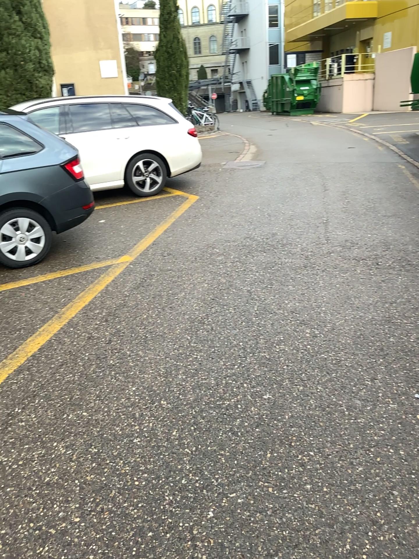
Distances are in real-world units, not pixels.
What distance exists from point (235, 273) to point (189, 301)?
26.4 inches

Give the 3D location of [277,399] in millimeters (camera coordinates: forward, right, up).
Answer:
(2482, 367, -675)

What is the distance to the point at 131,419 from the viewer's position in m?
2.38

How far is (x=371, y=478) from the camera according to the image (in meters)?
1.96

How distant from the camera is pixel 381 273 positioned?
13.1ft

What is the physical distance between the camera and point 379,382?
2.58m

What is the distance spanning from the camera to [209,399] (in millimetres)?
2514

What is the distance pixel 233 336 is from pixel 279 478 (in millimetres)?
1258

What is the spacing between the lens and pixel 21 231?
4434 mm

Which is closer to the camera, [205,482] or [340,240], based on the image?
[205,482]

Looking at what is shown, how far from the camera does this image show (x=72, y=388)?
8.70ft

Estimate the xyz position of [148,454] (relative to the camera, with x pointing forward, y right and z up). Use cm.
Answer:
(215, -28, -84)

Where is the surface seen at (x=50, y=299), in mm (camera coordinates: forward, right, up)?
(3861, -1317, -214)

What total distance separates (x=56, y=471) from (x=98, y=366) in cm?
85

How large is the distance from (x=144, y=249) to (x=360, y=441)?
3.27 m

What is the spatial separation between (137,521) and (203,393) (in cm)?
86

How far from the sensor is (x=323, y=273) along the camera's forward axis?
4047 millimetres

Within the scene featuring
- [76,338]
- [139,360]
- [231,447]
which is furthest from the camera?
[76,338]

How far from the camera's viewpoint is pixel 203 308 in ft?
11.7

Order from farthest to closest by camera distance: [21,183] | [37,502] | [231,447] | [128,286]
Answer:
[21,183] > [128,286] > [231,447] > [37,502]

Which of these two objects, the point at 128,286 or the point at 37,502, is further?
the point at 128,286

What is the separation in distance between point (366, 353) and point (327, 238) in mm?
2156
